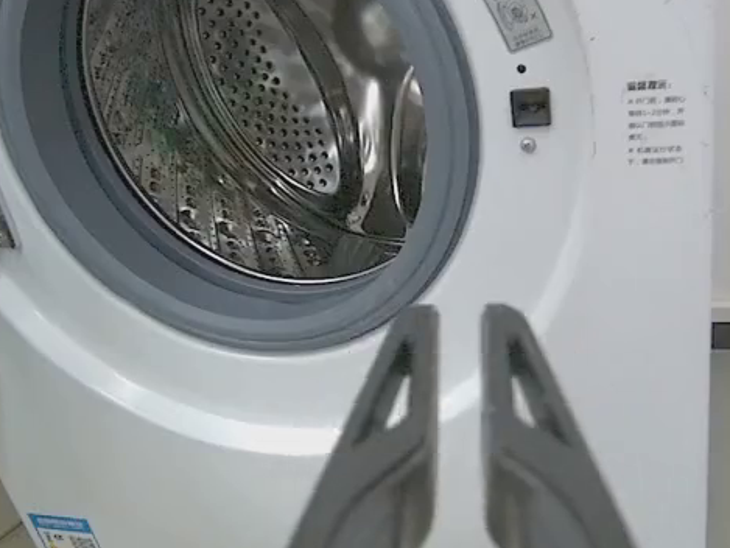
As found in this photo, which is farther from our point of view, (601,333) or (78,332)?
(78,332)

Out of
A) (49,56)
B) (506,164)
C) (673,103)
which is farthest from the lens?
(49,56)

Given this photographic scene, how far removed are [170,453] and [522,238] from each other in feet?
1.137

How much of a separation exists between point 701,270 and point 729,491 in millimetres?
455

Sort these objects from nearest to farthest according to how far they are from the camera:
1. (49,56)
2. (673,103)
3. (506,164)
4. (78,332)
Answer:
1. (673,103)
2. (506,164)
3. (49,56)
4. (78,332)

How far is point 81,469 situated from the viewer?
0.682 meters

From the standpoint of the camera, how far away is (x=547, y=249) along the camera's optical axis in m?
0.465

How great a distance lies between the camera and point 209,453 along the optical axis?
0.620m

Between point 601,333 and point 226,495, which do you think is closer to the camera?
point 601,333

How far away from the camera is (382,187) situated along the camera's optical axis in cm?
90.0

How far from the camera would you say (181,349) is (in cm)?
60.5

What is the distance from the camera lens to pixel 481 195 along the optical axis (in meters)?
0.465

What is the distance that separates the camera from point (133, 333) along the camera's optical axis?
613 mm

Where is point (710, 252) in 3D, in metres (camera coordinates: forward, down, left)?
(0.414, -0.012, -0.195)

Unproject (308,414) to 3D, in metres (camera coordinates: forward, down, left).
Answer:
(0.590, 0.107, 0.042)

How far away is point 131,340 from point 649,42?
0.438 meters

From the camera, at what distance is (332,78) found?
0.866m

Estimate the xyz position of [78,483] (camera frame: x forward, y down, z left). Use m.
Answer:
(0.692, 0.183, 0.248)

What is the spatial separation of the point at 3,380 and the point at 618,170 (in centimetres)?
52.0

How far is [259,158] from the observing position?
952 mm

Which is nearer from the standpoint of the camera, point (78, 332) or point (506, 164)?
point (506, 164)

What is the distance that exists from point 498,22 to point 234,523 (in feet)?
1.500

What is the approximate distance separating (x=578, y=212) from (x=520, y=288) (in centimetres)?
6.7
